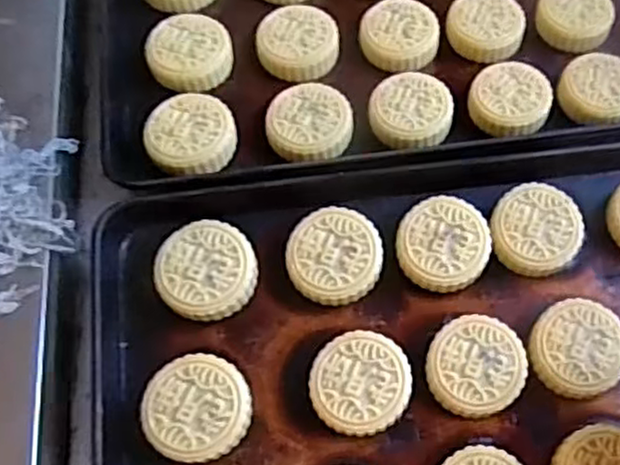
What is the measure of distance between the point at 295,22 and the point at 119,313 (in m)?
0.30

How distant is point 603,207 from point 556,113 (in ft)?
0.34

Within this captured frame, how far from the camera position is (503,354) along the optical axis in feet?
1.63

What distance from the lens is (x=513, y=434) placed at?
1.631 feet

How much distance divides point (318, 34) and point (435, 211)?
0.21 metres

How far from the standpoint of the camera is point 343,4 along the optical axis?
2.267 ft

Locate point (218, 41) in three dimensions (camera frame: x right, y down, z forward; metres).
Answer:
(-0.076, -0.167, 0.652)

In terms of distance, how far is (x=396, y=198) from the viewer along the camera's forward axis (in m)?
0.57

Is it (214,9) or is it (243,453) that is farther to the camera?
(214,9)

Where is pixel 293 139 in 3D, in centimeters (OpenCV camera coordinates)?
(-1.1, -7.6, 59.7)

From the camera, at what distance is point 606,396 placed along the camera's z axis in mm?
498

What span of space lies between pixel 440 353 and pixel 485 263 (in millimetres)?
80

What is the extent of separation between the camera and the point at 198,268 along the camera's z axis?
53.8cm

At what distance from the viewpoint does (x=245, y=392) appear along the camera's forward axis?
0.51m

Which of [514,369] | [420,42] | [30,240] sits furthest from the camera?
[420,42]

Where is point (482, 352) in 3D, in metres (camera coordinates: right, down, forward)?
(0.125, 0.087, 0.499)

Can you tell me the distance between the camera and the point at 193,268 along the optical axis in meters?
0.54

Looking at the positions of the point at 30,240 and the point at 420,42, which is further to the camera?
the point at 420,42

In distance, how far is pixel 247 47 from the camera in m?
0.68

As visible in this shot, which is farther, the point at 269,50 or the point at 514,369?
the point at 269,50

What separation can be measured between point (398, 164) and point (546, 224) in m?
0.13

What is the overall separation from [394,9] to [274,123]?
16.8cm

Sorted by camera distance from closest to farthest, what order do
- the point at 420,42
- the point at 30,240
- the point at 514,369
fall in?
the point at 514,369 → the point at 30,240 → the point at 420,42
